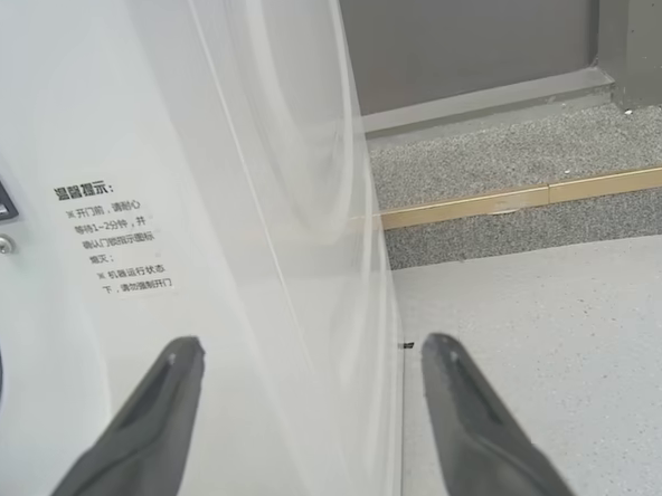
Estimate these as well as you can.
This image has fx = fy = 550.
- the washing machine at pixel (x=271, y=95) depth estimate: 29 centimetres
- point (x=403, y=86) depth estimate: 112 centimetres
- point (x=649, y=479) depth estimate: 54 centimetres
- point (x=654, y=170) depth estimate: 83 centimetres
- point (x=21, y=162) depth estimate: 19 centimetres
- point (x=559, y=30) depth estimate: 104 centimetres
